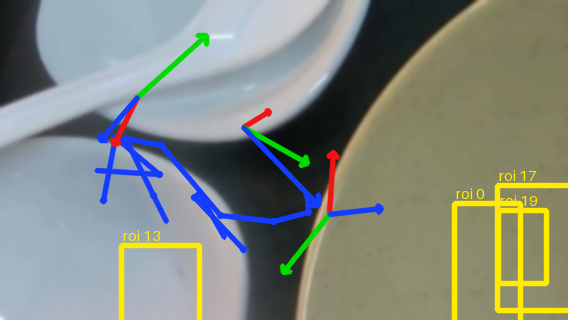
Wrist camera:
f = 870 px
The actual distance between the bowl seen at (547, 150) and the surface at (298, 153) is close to 10 cm.
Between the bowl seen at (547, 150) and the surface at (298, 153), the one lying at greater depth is the surface at (298, 153).
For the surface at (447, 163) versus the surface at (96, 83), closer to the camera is the surface at (447, 163).
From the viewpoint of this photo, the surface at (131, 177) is 30 cm away.
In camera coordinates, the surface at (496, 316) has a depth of 26 cm.
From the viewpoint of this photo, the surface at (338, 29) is 29 cm away.
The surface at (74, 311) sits 32 cm from the camera.
